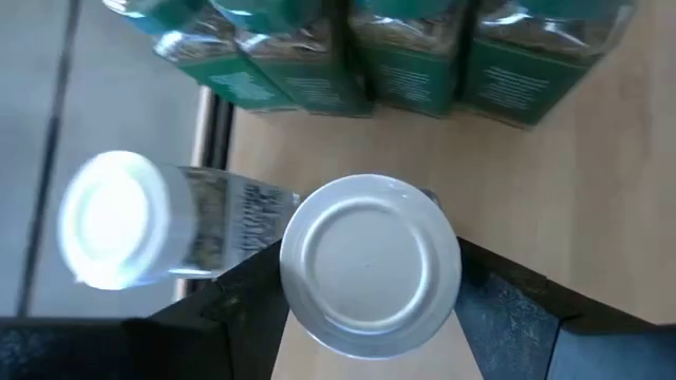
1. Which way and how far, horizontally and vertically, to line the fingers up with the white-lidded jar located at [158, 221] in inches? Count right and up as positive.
[-2.5, +0.6]
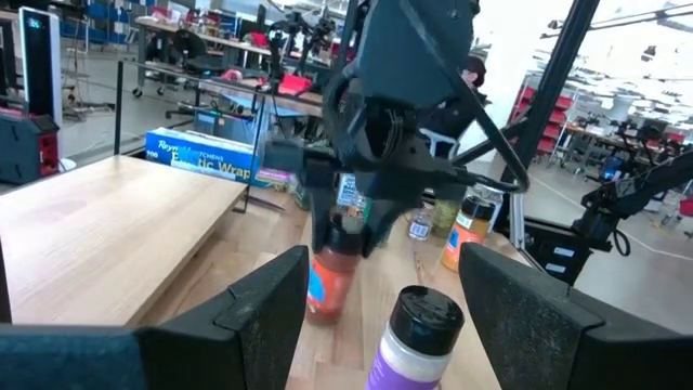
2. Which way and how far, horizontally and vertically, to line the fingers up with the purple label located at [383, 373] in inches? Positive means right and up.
[+0.5, -5.0]
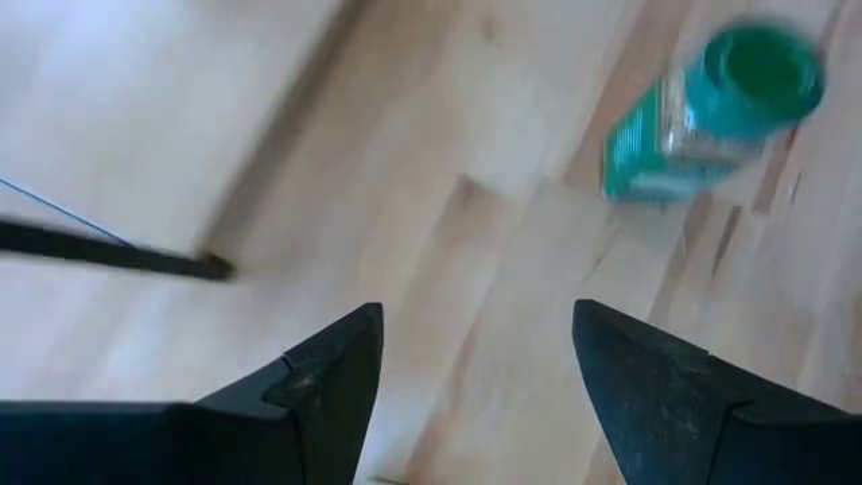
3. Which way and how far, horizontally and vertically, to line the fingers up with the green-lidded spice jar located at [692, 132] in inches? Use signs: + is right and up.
[+3.6, +1.6]
